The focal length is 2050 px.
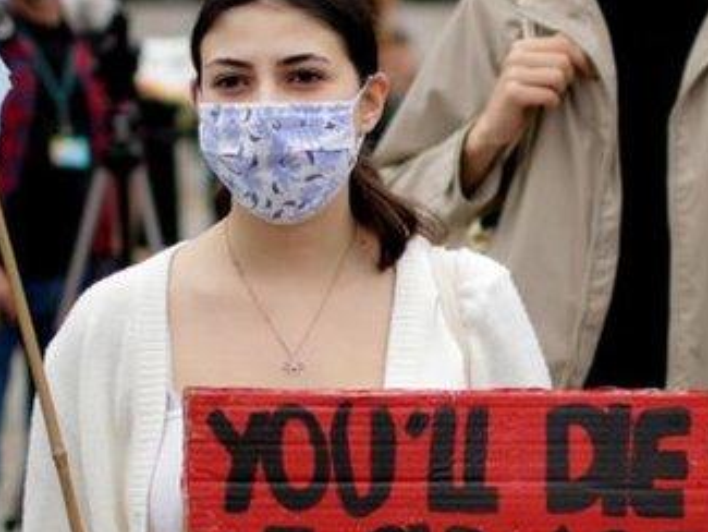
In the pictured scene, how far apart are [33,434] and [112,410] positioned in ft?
1.23

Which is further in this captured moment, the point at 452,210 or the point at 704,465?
the point at 452,210

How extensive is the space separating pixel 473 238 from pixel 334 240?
112 cm

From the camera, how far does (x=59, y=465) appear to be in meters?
2.36

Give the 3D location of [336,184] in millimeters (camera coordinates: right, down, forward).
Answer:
(-22, -106, 2681)

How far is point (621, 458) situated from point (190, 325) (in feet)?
2.17

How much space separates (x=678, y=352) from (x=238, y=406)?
130 cm

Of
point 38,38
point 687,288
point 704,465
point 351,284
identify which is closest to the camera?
point 704,465

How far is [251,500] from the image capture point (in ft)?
7.42

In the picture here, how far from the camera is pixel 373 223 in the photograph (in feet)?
9.13

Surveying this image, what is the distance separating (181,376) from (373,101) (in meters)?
0.47

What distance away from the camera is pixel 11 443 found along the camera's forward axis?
29.7 ft

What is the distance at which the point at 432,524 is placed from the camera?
7.37ft

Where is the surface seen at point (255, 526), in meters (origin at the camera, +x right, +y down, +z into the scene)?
(-0.11, 0.28, 2.26)

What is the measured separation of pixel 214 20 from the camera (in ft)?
8.95

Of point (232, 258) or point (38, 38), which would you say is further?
point (38, 38)

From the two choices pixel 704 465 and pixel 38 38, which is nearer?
pixel 704 465

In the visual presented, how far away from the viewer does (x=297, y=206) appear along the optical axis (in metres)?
2.66

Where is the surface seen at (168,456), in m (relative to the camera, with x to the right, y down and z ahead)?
(-0.23, 0.24, 2.57)

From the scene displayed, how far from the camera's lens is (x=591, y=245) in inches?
137

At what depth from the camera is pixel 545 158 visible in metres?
3.54

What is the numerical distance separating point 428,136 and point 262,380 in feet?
4.02

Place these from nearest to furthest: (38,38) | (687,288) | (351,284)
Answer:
1. (351,284)
2. (687,288)
3. (38,38)
